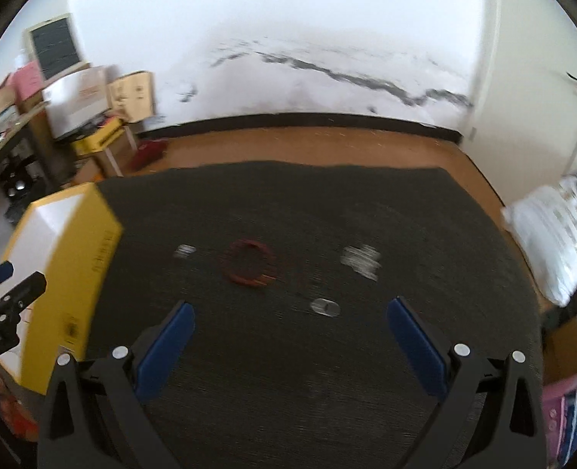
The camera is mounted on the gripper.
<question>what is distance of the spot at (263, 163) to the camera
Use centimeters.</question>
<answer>42.2</answer>
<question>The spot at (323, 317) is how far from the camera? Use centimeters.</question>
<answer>24.0</answer>
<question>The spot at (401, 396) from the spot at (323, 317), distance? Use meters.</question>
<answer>0.124</answer>
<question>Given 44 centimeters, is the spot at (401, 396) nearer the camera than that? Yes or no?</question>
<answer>yes</answer>
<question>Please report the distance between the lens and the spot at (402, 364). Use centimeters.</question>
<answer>19.8</answer>
